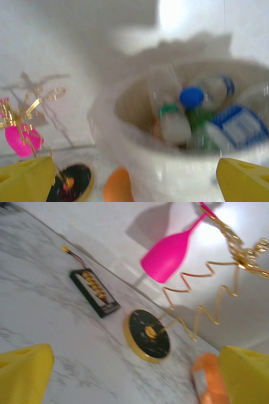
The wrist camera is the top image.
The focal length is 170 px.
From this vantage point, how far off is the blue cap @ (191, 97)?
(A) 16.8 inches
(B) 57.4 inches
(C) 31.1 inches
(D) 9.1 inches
D
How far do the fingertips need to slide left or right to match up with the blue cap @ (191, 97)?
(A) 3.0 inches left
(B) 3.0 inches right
B
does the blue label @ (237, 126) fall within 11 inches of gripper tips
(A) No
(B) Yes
B
